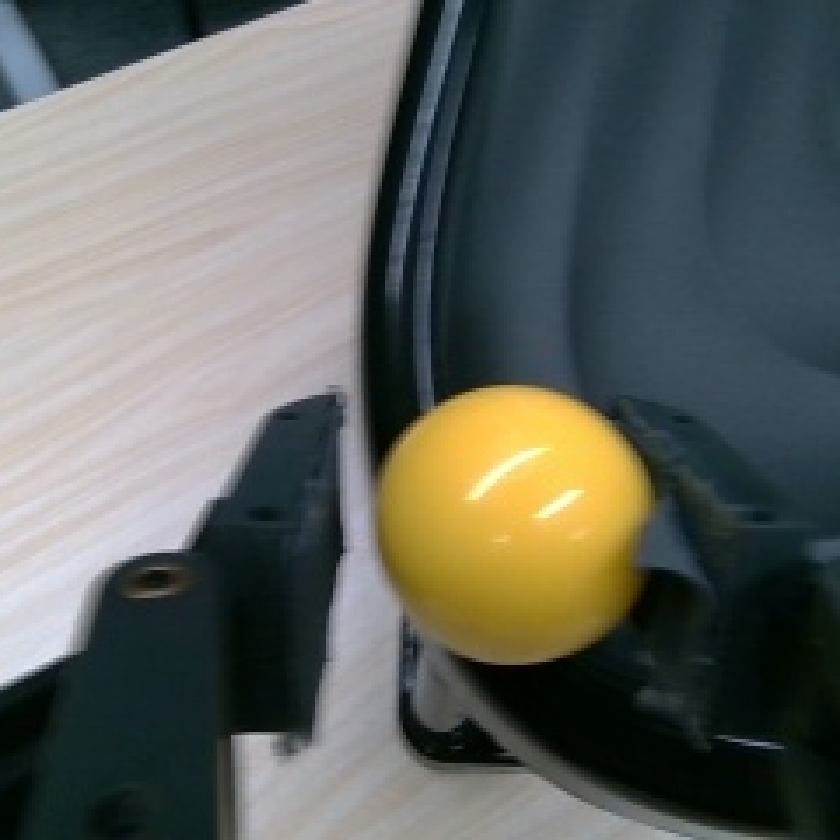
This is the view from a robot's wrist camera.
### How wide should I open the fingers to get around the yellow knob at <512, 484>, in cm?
Probably around 3.0 centimetres.

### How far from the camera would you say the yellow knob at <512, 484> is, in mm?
It's 83 millimetres away.

